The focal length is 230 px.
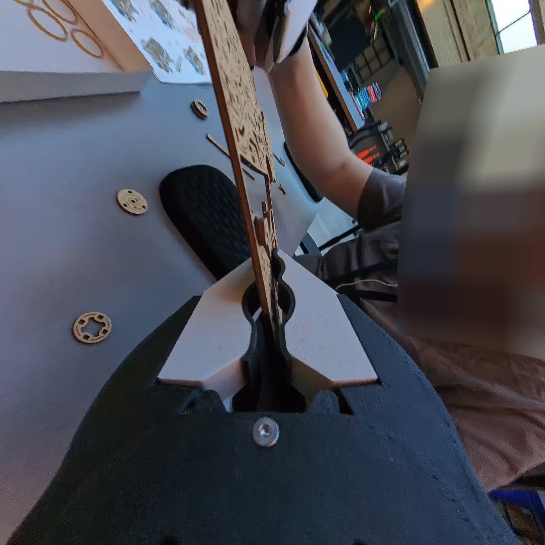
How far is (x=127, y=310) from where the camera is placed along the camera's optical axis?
184 millimetres

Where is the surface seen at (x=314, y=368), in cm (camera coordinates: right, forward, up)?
(1.2, 6.7, -2.8)

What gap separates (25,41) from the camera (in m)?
0.191

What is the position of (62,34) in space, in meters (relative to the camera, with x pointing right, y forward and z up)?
(-0.201, 0.219, 0.228)

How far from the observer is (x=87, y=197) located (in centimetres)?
19.0

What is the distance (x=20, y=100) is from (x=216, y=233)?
17.7 cm

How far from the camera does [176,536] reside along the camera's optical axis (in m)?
0.038

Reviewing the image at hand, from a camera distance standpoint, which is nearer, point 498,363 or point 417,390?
point 417,390

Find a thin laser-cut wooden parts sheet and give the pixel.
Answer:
(241, 103)

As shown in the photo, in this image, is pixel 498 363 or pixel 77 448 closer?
pixel 77 448

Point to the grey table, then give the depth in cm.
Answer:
(73, 250), 17.0 cm

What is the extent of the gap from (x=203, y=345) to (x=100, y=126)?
0.261 metres

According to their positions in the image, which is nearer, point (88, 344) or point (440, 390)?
point (88, 344)

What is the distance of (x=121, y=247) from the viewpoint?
197mm

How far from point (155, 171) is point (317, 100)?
9.89 inches

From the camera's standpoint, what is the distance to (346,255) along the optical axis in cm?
48.7

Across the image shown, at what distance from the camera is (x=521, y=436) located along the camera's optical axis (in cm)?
26.2

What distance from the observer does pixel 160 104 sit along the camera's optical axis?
0.294 m

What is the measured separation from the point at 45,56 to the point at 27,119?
7.9cm
